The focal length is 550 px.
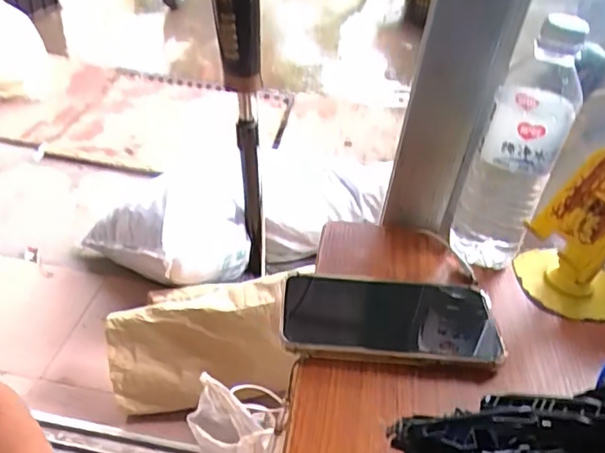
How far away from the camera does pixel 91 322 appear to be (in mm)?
1136

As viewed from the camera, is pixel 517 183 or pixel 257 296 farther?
pixel 257 296

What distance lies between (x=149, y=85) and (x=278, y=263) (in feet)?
4.054

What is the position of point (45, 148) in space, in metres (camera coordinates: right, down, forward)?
(-0.817, -0.248, 1.740)

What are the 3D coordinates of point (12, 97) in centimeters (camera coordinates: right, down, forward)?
(-97.3, -43.4, 183.8)

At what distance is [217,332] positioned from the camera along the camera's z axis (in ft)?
3.131

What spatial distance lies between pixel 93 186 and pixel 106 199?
0.348 feet

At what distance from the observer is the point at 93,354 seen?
1080 millimetres

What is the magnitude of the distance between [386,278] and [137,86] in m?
2.056

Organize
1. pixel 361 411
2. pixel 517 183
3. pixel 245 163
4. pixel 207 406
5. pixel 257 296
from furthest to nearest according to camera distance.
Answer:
pixel 245 163 → pixel 257 296 → pixel 207 406 → pixel 517 183 → pixel 361 411

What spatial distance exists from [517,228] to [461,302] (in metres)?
0.097

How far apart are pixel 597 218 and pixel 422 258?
0.145 meters

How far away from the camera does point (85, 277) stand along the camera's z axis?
1.272m

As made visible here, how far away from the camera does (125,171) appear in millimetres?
1653

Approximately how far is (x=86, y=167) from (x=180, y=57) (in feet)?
3.633

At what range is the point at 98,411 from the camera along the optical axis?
0.998m

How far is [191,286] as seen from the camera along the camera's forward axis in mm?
1118

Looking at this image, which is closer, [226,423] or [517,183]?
[517,183]

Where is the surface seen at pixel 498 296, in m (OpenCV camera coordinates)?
(0.183, 0.066, 0.516)

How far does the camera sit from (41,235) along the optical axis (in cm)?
141.7

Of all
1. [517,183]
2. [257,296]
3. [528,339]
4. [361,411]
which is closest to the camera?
[361,411]

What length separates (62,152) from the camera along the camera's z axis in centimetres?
175.5

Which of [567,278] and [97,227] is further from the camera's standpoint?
[97,227]
